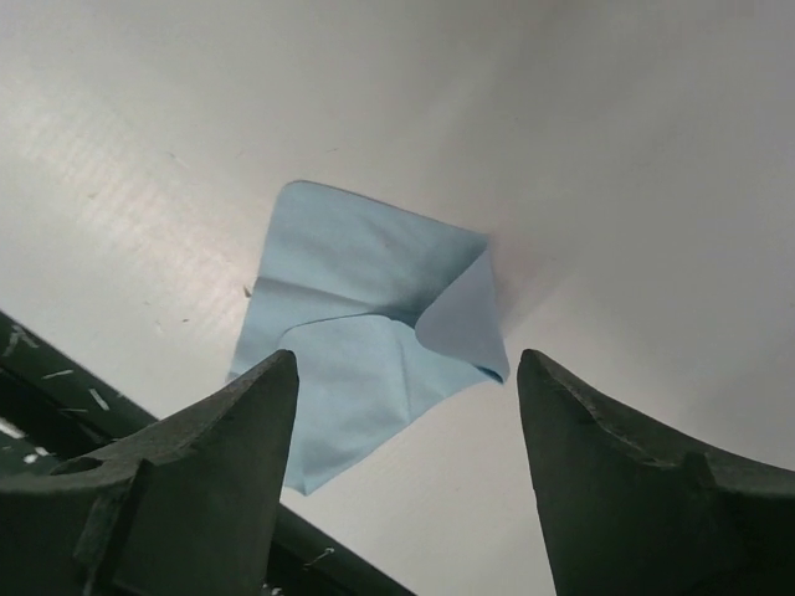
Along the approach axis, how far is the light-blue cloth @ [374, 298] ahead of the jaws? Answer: 5.3 cm
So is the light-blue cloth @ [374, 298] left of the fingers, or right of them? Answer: left
